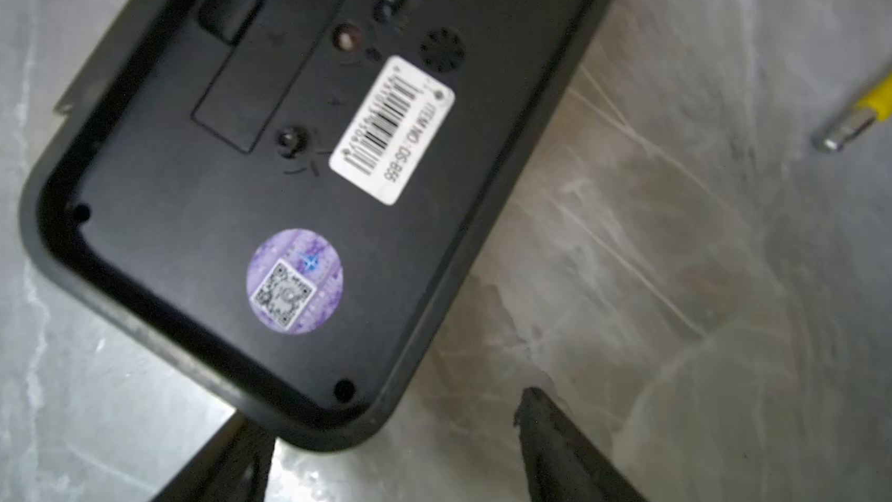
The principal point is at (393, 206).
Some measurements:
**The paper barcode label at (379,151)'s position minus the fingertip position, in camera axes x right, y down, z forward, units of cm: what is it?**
(-0.5, -6.4, -0.3)

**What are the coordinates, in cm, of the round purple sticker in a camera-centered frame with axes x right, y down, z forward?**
(-2.5, 1.5, 8.8)

